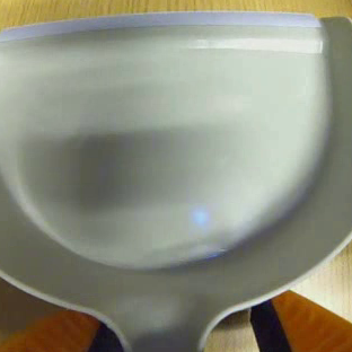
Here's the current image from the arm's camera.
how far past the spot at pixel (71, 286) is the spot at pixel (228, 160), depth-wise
3.1 cm

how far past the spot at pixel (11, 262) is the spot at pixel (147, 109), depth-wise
3.6 cm

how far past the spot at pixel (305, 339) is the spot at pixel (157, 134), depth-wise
5.8 cm

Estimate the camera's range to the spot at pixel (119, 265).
14.4 cm

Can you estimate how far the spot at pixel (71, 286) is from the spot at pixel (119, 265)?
2.7 cm

